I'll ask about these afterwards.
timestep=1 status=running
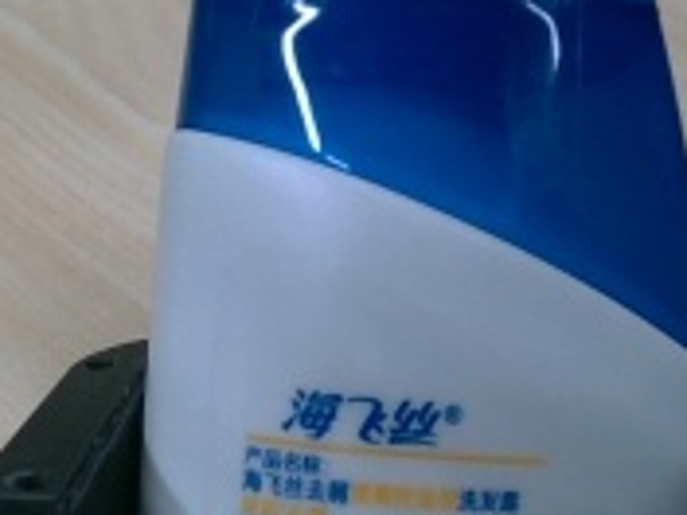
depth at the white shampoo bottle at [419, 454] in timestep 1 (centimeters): 7.0
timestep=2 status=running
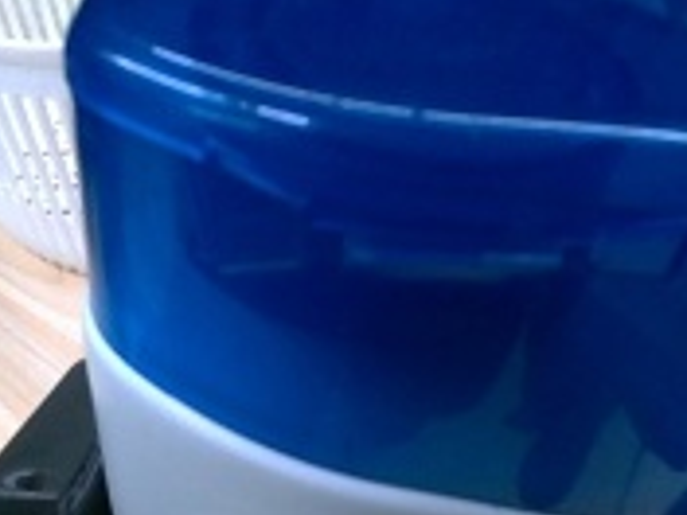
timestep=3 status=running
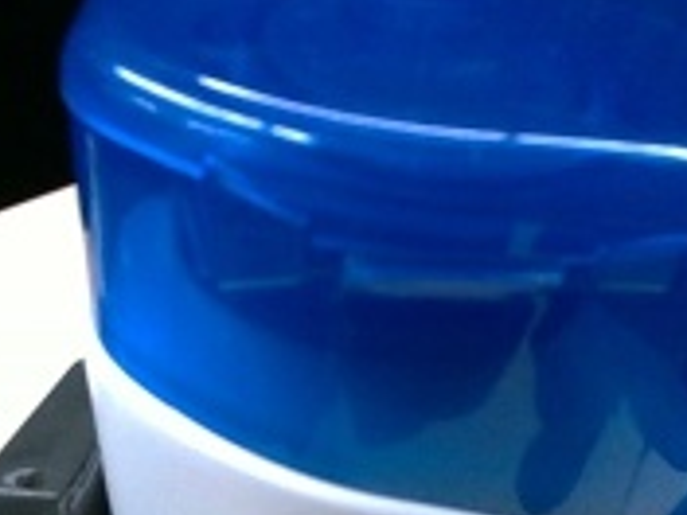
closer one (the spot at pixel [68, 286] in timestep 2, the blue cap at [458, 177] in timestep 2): blue cap at [458, 177] in timestep 2
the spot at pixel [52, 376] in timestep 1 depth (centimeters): 15.8
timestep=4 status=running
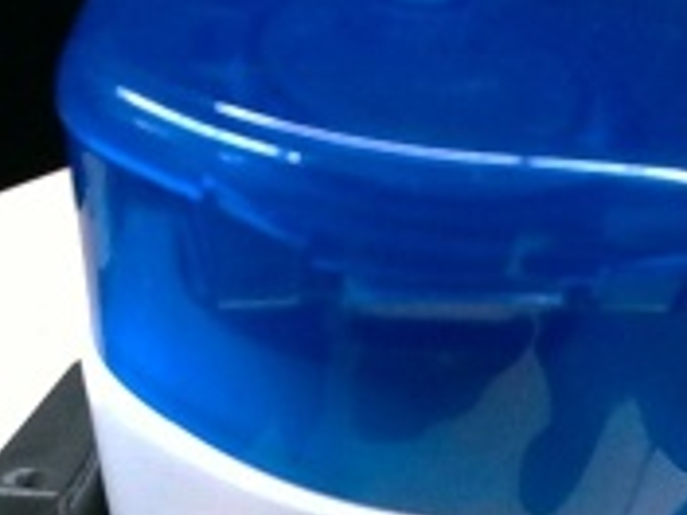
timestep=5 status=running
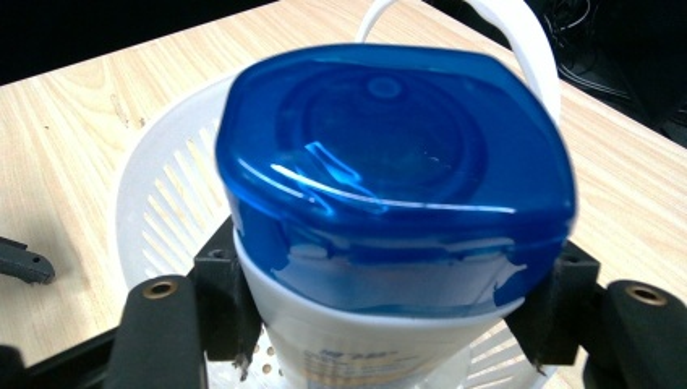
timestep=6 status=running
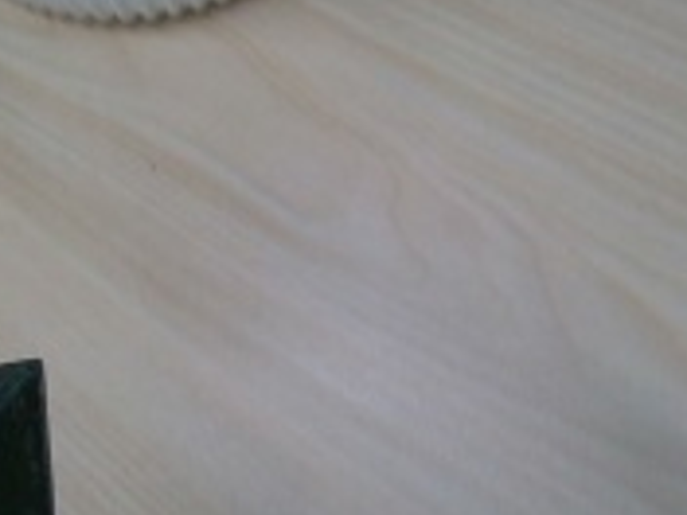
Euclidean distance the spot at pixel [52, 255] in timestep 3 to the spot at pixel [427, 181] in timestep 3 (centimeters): 47.5
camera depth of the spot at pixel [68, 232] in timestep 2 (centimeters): 30.9
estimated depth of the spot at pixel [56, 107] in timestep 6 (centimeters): 23.8
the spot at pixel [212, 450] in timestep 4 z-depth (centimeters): 5.8
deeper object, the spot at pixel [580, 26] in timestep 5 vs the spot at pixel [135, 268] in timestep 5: spot at pixel [580, 26] in timestep 5
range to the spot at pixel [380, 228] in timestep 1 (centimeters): 7.3
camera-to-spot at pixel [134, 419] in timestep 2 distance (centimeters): 6.1
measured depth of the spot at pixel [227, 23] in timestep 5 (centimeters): 37.0
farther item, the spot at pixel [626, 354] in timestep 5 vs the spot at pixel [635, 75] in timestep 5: spot at pixel [635, 75] in timestep 5
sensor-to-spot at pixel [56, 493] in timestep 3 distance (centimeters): 6.7
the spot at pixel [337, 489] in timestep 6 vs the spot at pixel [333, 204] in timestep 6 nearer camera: spot at pixel [337, 489] in timestep 6
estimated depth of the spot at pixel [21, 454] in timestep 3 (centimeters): 7.3
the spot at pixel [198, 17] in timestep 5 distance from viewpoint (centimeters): 46.3
